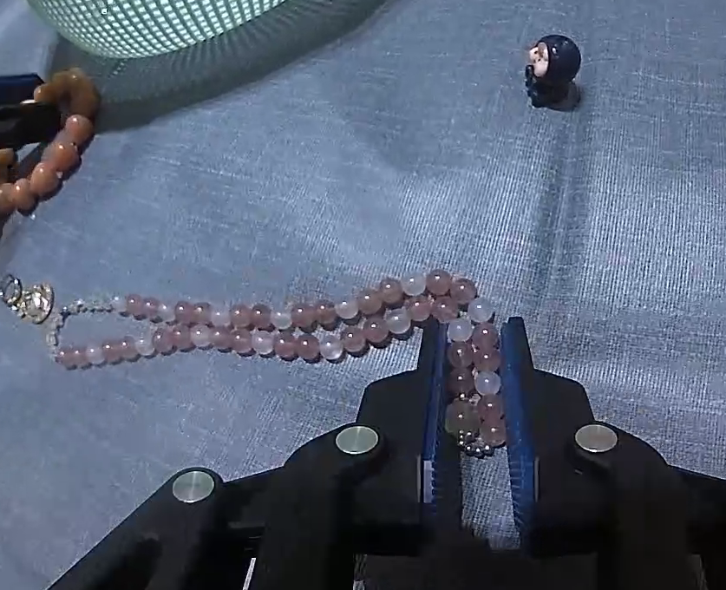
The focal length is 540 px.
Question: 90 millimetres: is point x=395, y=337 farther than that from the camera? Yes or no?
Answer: yes

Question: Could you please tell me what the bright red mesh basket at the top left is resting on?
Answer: The basket is mint green, resting on greyish-blue fabric.

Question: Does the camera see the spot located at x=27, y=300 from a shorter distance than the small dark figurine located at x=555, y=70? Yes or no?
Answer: no

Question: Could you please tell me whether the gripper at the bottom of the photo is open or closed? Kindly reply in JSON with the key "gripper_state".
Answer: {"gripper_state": "open"}

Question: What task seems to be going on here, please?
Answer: Picking up a beaded necklace

